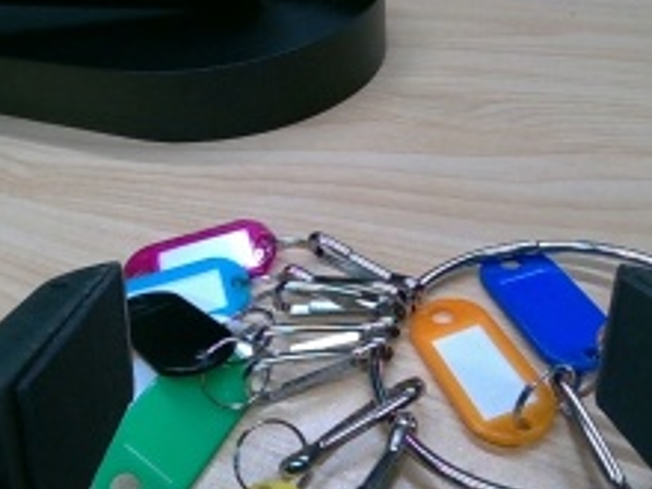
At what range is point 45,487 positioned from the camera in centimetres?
6.8

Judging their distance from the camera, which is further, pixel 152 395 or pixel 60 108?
pixel 60 108

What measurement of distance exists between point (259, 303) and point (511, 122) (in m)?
0.128

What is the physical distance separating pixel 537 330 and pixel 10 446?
131 millimetres

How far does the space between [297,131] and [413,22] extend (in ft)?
0.363

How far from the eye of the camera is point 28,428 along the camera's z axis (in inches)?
2.57

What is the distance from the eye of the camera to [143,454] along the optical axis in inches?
5.42

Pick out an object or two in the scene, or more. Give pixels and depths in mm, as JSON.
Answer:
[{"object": "key tags", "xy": [478, 374], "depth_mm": 156}]

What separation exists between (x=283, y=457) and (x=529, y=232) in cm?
10.4

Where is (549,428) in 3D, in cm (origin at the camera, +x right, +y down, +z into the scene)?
(5.1, 4.2, 14.6)

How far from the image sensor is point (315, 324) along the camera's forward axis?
16.2 centimetres

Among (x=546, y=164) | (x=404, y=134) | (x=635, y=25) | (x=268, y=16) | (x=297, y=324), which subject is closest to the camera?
(x=297, y=324)

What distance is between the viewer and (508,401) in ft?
0.489

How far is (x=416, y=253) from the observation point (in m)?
0.196

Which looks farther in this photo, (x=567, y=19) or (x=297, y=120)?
(x=567, y=19)

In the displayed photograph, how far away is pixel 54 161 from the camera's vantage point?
255 millimetres

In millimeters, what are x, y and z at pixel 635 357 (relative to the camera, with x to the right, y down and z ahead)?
(43, 16, 88)

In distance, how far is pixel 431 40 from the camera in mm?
309
